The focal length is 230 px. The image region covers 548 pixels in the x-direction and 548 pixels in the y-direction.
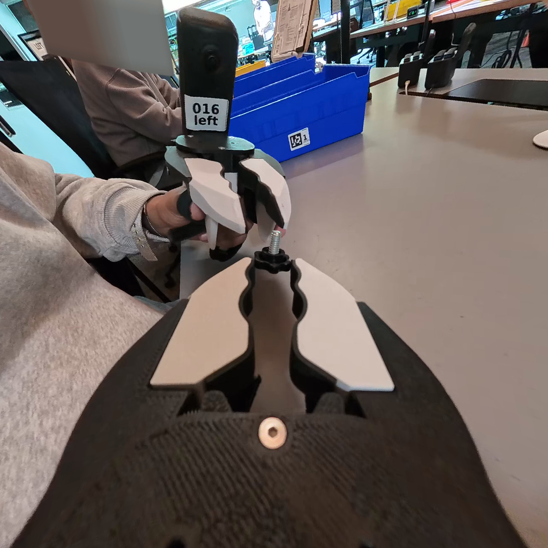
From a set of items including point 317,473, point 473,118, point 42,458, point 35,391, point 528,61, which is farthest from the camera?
point 528,61

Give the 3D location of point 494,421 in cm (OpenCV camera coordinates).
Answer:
(12.5, 8.4, 13.1)

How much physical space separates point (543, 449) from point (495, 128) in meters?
0.431

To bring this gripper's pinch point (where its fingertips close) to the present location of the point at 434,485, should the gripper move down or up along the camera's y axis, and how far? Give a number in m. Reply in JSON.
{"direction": "down", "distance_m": 0.047}

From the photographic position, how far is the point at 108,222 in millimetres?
292

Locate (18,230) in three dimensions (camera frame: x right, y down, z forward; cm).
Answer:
(-23.5, -4.0, 21.1)

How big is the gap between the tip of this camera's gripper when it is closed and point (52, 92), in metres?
1.332

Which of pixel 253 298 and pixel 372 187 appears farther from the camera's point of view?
pixel 372 187

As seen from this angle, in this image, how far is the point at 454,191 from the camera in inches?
10.74

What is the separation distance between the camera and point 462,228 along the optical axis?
232mm

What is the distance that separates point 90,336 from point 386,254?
30.4cm

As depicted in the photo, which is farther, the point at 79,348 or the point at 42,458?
the point at 79,348

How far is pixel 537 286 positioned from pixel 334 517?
0.235 meters

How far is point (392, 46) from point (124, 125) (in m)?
2.884

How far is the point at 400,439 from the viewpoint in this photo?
0.163ft

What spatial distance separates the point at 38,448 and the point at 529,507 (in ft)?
0.887

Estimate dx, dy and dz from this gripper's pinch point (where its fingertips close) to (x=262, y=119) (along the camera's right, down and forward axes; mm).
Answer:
(-19, -264, 256)

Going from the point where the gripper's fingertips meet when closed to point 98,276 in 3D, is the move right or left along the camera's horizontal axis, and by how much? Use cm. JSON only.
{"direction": "left", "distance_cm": 22.7}

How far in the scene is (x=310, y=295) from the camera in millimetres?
99

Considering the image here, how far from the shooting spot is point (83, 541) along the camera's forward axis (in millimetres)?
37

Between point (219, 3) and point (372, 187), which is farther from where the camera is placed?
point (219, 3)

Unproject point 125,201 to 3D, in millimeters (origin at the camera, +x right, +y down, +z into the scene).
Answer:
(-185, -91, 287)

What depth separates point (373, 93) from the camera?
641 mm

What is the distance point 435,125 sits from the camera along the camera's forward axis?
1.343 ft

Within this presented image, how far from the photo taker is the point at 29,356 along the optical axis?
0.607 feet

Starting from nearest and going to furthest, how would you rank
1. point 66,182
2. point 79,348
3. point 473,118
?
point 79,348 < point 66,182 < point 473,118

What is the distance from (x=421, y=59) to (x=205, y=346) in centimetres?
82.1
